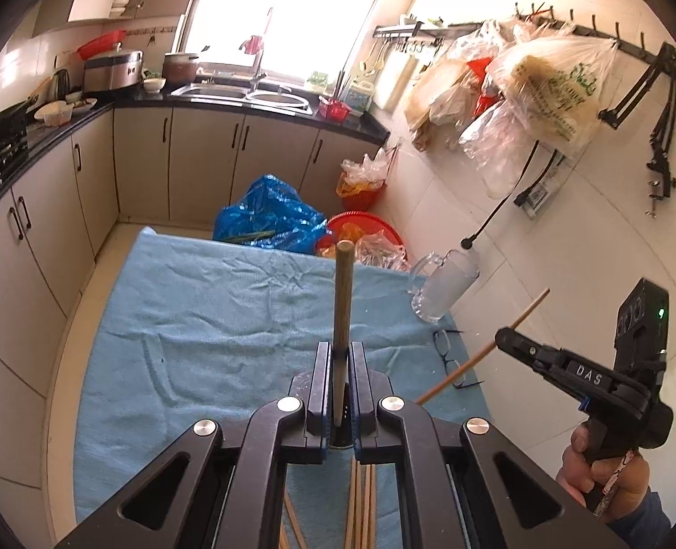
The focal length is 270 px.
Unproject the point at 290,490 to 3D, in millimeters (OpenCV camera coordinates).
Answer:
(-61, 270, 260)

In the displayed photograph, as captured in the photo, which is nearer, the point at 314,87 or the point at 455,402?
the point at 455,402

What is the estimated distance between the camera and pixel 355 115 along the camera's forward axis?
4.874ft

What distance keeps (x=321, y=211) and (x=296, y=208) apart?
754 millimetres

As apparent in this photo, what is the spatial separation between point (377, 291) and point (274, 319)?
0.235m

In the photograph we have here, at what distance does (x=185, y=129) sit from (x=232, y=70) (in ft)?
2.245

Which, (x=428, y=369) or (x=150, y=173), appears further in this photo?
(x=150, y=173)

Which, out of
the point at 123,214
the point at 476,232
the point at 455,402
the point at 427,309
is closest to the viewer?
the point at 455,402

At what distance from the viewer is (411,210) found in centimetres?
102.2

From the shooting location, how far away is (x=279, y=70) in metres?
1.360

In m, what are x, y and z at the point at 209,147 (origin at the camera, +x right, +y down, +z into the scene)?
(-0.625, -0.622, 1.123)

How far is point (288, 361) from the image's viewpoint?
15.49 inches

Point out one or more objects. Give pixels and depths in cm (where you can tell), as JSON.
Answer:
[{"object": "glass mug", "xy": [445, 288]}, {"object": "blue-towelled desk", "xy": [200, 321], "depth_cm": 38.1}, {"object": "loose chopsticks", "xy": [358, 508], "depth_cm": 26.1}, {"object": "single chopstick", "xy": [343, 321]}]

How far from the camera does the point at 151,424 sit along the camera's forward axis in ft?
0.813

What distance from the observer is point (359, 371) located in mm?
99

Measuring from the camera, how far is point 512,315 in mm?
570

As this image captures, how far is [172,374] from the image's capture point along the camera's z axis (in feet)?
1.009

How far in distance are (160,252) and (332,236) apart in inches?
19.66
